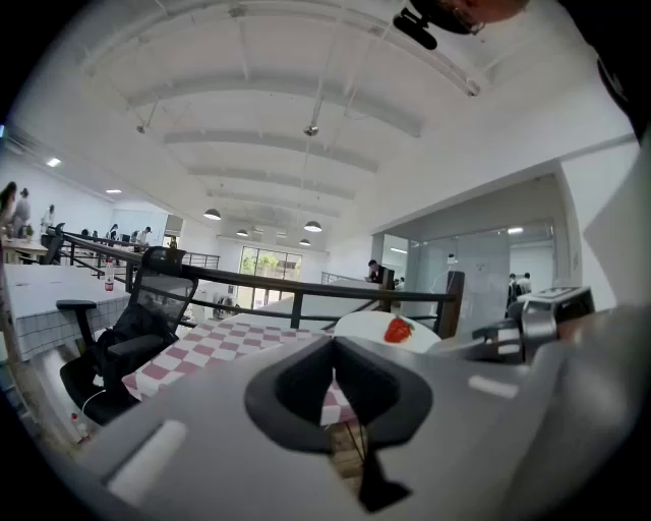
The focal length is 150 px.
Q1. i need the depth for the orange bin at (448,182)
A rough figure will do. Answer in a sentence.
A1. I can't spot any orange bin.

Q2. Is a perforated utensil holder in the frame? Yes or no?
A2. no

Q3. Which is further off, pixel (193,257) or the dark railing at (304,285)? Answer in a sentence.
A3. When pixel (193,257) and the dark railing at (304,285) are compared by camera distance, the farther is pixel (193,257).

